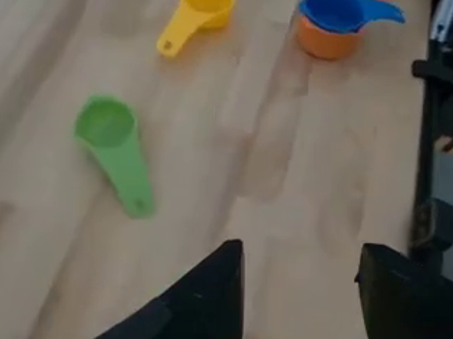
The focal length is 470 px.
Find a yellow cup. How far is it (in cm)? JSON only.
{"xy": [207, 0], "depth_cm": 60.3}
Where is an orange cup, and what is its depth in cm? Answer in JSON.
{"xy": [327, 45], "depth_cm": 59.1}
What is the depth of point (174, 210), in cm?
48.5
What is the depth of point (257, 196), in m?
0.508
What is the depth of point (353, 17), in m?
0.593
